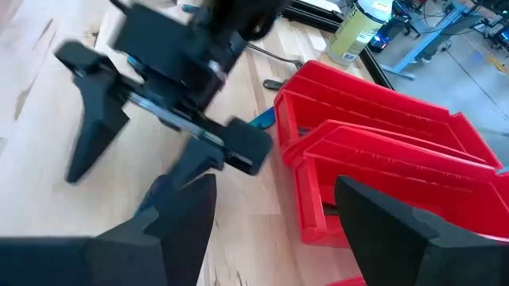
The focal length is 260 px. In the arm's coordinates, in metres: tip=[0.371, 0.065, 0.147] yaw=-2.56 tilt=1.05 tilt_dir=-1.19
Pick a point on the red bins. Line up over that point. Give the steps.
Red bins: at (382, 159)
Where the gripper would land: (204, 268)
Gap right in the image ≈ 0.178 m
Gap up in the image ≈ 0.116 m
Image right, in the arm's axes = (cos(yaw), sin(yaw)) = (cos(-2.56), sin(-2.56)) = (-0.836, -0.549)
Image up, in the arm's axes = (-sin(yaw), cos(yaw)) = (0.549, -0.836)
Move = gap right · image right + gap up · image up = 0.178 · (-0.836, -0.549) + 0.116 · (0.549, -0.836) = (-0.085, -0.195) m
Target = tip + move = (0.371, 0.065) + (-0.085, -0.195) = (0.286, -0.130) m
Length of the move = √((-0.085)² + (-0.195)²) = 0.213 m
Already lined up (within 0.02 m)? 0.213 ≥ 0.02, so no
